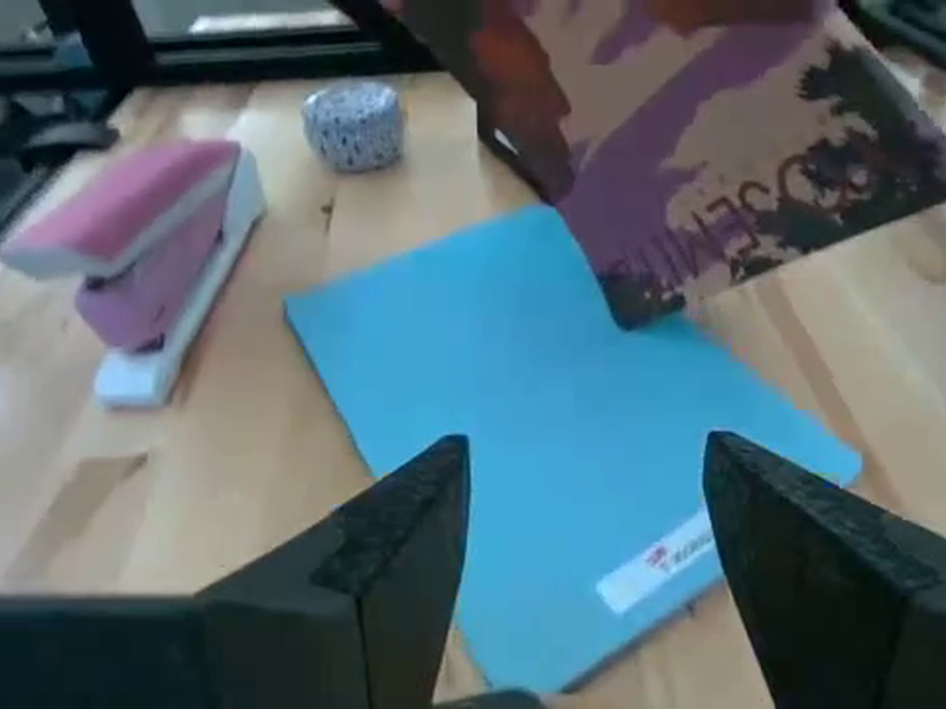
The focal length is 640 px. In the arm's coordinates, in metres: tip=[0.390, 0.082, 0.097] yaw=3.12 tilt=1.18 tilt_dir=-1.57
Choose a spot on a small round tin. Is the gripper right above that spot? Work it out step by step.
Small round tin: at (351, 123)
Where the gripper would land: (597, 697)
Offset right in the image ≈ -0.129 m
Offset up in the image ≈ 0.304 m
Image right, in the arm's axes = (cos(yaw), sin(yaw)) = (cos(3.12), sin(3.12)) = (-1.000, 0.022)
Image up, in the arm's axes = (-sin(yaw), cos(yaw)) = (-0.022, -1.000)
Move = offset right * image right + offset up * image up = -0.129 * (-1.000, 0.022) + 0.304 * (-0.022, -1.000) = (0.122, -0.307) m
Target = tip + move = (0.390, 0.082) + (0.122, -0.307) = (0.512, -0.225) m
Distance to move = sqrt(0.122^2 + (-0.307)^2) = 0.330 m
Lined up (within 0.02 m)? 0.330 >= 0.02, so no
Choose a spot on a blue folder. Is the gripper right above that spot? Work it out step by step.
Blue folder: at (540, 434)
Where the gripper would land: (597, 697)
Offset right in the image ≈ -0.017 m
Offset up in the image ≈ 0.098 m
Image right, in the arm's axes = (cos(yaw), sin(yaw)) = (cos(3.12), sin(3.12)) = (-1.000, 0.022)
Image up, in the arm's axes = (-sin(yaw), cos(yaw)) = (-0.022, -1.000)
Move = offset right * image right + offset up * image up = -0.017 * (-1.000, 0.022) + 0.098 * (-0.022, -1.000) = (0.015, -0.098) m
Target = tip + move = (0.390, 0.082) + (0.015, -0.098) = (0.405, -0.016) m
Distance to move = sqrt(0.015^2 + (-0.098)^2) = 0.099 m
Lined up (within 0.02 m)? 0.099 >= 0.02, so no
